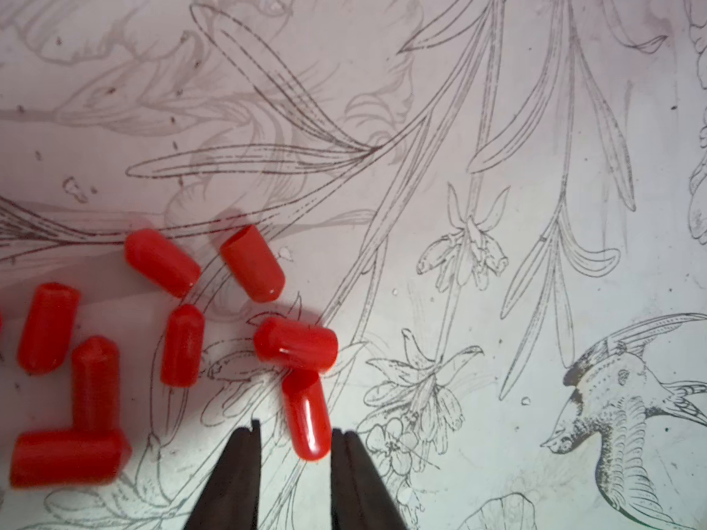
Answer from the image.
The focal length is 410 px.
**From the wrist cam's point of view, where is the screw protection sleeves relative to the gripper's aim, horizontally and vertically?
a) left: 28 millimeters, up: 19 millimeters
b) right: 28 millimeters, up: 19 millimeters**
a

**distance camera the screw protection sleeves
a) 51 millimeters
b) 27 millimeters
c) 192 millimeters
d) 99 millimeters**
d

